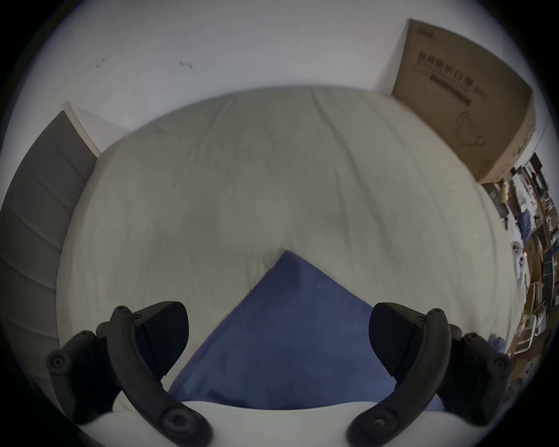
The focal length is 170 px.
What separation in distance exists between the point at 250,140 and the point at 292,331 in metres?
0.318

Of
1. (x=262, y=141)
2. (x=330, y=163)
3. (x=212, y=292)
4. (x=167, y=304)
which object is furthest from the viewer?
(x=262, y=141)

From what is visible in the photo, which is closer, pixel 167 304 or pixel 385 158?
pixel 167 304

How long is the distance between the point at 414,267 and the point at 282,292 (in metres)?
0.179

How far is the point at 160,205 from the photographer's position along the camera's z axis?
0.765 ft

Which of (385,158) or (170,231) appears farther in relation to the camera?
(385,158)

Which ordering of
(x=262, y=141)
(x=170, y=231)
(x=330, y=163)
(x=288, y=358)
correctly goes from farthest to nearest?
(x=262, y=141), (x=330, y=163), (x=170, y=231), (x=288, y=358)

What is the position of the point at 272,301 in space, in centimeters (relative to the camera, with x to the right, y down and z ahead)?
(-0.8, 8.3, 16.4)

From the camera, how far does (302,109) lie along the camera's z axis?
354mm

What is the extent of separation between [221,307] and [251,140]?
11.37 inches

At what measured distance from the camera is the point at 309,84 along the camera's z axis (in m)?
0.466

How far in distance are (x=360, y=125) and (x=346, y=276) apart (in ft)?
1.135

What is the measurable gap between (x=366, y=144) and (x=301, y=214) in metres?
0.221

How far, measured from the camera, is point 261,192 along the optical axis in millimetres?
231

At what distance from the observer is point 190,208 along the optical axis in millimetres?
225

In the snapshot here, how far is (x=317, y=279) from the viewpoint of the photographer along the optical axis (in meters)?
0.173

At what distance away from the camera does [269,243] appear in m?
0.197

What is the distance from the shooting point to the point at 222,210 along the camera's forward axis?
22.1 cm

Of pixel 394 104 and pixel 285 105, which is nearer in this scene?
pixel 285 105

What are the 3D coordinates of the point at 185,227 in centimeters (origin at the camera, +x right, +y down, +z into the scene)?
(-13.5, 0.4, 21.1)

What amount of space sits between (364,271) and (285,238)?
0.342ft

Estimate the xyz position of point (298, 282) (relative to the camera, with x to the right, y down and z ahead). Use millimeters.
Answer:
(20, 63, 172)

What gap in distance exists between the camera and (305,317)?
0.507 ft
